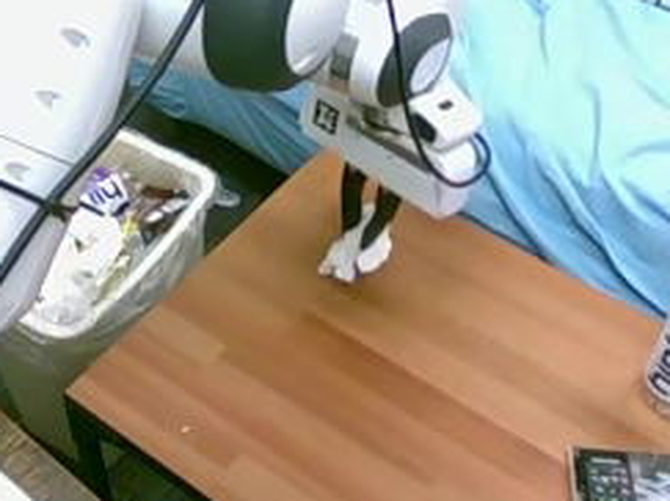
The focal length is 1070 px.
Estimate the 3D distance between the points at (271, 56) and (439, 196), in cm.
54.2
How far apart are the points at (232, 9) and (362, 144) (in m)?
0.59
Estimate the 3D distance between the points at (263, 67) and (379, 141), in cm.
56.1
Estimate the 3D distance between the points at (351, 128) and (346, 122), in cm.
0.9
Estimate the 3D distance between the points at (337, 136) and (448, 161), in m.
0.14
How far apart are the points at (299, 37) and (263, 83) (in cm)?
3.1
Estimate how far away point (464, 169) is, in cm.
102.7
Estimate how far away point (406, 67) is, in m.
0.90
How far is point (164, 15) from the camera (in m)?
0.54
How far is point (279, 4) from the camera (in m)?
0.51
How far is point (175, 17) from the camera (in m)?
0.54
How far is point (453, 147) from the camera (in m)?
1.02
